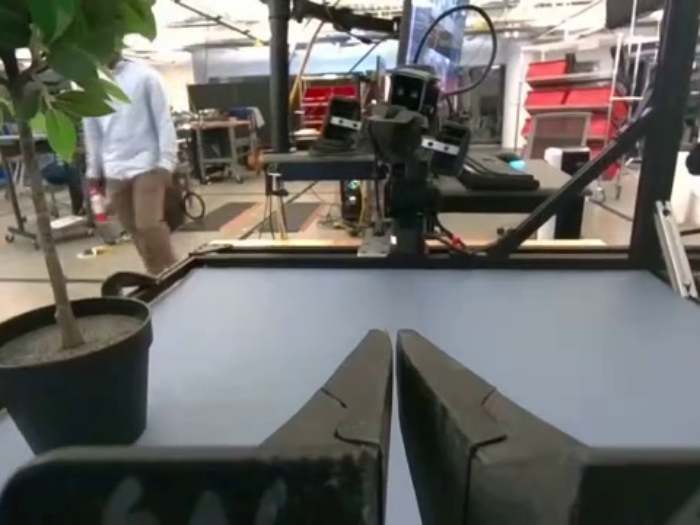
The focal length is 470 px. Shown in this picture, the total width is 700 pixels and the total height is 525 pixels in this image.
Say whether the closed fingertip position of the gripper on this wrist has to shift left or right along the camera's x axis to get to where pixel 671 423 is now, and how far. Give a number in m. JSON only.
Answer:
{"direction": "right", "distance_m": 0.254}

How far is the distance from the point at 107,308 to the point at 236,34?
585.4 cm

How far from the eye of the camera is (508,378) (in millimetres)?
459

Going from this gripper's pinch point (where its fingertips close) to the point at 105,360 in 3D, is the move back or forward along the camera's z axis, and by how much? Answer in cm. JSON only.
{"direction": "forward", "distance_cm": 22.7}

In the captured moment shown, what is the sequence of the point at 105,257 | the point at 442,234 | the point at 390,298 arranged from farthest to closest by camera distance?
the point at 105,257 → the point at 442,234 → the point at 390,298

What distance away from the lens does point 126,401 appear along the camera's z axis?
0.37 metres

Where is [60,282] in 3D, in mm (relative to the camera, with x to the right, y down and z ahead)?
(-220, 15, 357)

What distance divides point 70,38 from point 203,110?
592.2cm

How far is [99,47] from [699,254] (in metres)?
0.85

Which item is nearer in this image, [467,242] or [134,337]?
[134,337]

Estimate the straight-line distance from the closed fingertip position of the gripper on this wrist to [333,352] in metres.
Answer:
0.43

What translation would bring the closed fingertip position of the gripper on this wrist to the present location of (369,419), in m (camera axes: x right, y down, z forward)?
(-0.007, 0.001, -0.045)

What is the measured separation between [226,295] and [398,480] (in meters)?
0.44

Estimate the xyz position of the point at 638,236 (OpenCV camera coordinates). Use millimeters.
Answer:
(460, -41, 750)

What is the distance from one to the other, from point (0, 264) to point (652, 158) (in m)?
5.39

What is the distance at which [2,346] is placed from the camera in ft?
1.19

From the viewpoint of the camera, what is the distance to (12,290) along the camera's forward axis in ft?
12.56

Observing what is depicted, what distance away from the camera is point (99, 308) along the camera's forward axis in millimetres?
426

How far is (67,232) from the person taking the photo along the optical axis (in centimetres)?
558.6

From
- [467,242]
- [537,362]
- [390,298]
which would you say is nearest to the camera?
[537,362]

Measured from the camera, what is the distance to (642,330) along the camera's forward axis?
1.796 ft

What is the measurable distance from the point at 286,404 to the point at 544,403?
0.23 metres

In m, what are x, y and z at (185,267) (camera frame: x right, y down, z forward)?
(-0.287, 0.009, 0.824)

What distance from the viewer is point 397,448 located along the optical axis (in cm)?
37.1

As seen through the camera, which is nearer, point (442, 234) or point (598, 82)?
point (442, 234)

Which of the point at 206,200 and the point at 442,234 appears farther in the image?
the point at 206,200

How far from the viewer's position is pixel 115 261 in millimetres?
4556
